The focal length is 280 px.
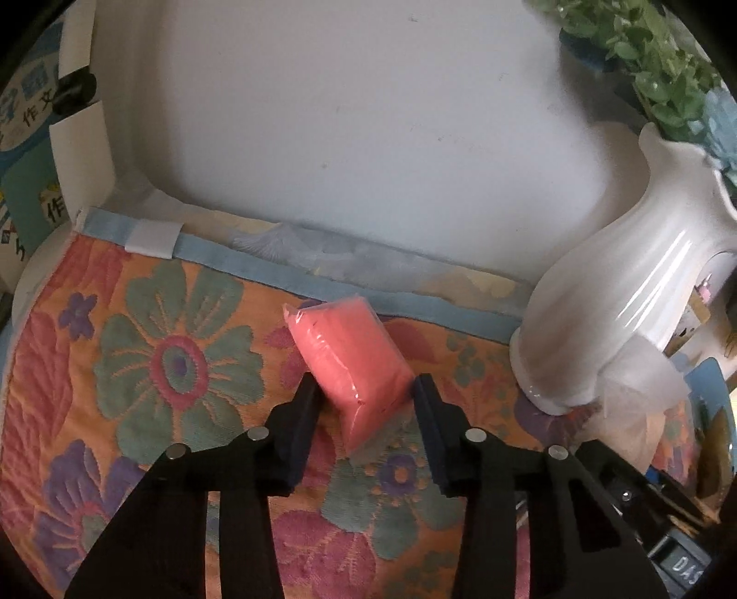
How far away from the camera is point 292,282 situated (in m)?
0.152

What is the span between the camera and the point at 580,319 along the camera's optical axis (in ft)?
0.364

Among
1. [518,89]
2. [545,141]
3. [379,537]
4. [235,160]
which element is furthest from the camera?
[235,160]

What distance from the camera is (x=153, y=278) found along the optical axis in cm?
11.9

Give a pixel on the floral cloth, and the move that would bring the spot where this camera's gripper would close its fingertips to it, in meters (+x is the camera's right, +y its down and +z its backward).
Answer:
(137, 369), offset (-0.104, -0.006, 0.033)

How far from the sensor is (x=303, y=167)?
17.2 centimetres

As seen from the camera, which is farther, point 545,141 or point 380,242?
point 380,242

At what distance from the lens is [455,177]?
16.7 centimetres

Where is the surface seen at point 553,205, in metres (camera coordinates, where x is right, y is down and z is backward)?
(0.140, -0.076, -0.166)

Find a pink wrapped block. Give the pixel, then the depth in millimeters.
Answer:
(352,364), 105 millimeters

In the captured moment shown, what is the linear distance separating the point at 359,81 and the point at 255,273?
127 mm

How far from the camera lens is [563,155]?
5.37 inches

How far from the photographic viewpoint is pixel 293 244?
0.573ft

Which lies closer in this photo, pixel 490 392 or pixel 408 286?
pixel 490 392

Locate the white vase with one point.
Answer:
[636,314]

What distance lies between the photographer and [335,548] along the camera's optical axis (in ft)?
0.262

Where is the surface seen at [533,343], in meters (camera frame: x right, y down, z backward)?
(0.101, 0.022, -0.148)

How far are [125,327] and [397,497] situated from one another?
14.8 cm

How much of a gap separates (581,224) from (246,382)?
0.829 ft

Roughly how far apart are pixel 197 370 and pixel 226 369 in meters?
0.014
